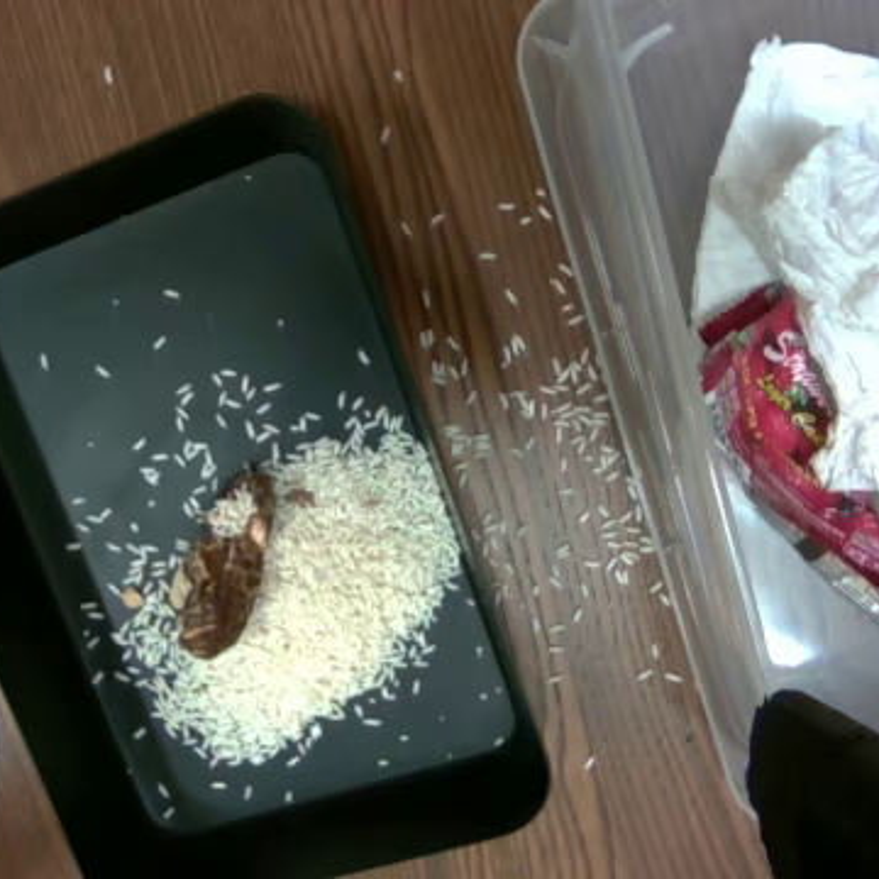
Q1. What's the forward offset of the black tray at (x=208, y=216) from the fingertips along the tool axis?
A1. I'd say 23.6cm.

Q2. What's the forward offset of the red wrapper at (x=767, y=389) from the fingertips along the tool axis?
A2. I'd say 18.1cm.

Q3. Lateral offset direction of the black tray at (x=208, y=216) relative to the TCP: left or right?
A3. Easy: left.

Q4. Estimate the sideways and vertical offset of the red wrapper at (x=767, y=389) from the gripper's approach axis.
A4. Go 13.4cm right and 3.0cm down.

